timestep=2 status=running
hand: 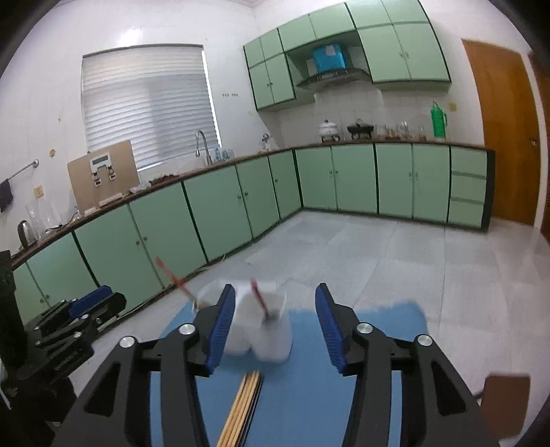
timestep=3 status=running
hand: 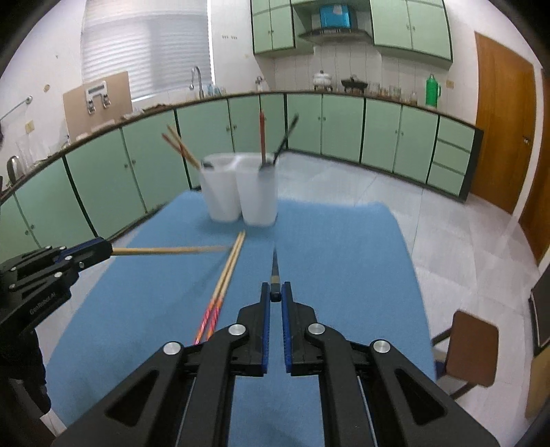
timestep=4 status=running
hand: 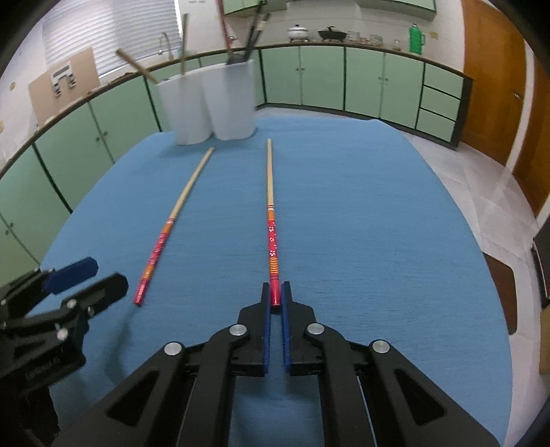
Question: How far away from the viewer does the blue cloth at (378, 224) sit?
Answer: 0.5ft

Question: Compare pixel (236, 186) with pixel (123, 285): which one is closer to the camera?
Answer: Pixel (123, 285)

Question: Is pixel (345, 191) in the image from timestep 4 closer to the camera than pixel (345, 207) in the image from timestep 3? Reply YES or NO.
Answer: YES

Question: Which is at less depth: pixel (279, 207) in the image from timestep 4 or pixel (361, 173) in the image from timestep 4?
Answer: Pixel (279, 207) in the image from timestep 4

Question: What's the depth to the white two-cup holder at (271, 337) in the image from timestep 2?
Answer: 0.9ft

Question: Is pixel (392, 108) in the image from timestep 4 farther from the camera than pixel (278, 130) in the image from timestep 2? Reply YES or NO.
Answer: NO

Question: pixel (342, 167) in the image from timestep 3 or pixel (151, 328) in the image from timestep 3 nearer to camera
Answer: Pixel (151, 328) in the image from timestep 3

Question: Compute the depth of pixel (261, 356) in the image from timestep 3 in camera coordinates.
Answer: 0.2ft

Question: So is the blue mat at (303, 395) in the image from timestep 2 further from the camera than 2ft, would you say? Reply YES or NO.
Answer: NO

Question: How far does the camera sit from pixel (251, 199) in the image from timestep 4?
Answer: 0.6ft

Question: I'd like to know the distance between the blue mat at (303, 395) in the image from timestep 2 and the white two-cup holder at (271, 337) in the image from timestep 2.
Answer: 0.4ft

